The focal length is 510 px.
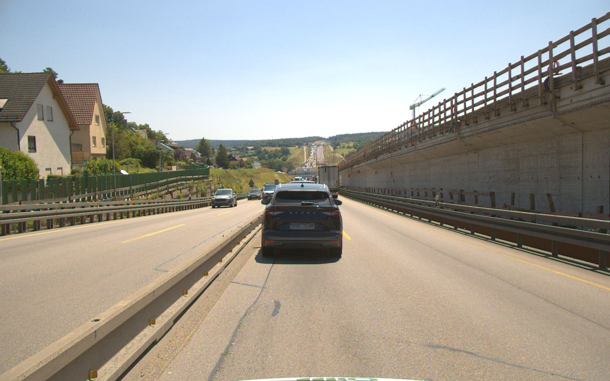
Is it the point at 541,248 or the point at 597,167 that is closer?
the point at 541,248

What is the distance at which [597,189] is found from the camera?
54.3 feet

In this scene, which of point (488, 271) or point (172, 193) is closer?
point (488, 271)

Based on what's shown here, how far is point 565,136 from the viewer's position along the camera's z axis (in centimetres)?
1842

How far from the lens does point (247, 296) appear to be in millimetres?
7246

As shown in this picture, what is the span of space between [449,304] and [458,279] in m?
2.00

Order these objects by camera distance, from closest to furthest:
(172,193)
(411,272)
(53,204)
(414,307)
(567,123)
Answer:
(414,307) < (411,272) < (567,123) < (53,204) < (172,193)

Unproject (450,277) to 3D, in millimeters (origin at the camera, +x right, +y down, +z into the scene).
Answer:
(2451, 1495, 8950)

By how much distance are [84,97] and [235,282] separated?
211 ft

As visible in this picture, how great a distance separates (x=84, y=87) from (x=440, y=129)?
52.5m

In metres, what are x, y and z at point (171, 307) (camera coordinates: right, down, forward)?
(-1.60, 1.33, 5.94)

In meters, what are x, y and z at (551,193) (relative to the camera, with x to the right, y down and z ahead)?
(9.22, 0.23, 19.58)

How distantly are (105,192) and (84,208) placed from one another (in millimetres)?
5470

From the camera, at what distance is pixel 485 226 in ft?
63.1

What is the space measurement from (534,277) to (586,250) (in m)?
4.34

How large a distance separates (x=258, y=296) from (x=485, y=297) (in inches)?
126

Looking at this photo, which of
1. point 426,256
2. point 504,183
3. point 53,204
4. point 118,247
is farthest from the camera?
point 504,183

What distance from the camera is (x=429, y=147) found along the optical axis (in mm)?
33375

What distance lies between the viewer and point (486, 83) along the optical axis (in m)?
22.8

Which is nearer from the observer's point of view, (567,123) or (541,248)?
(541,248)

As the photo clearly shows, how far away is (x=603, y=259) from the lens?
10.4 meters

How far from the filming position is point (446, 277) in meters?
8.83

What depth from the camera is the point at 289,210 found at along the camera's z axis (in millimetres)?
10570
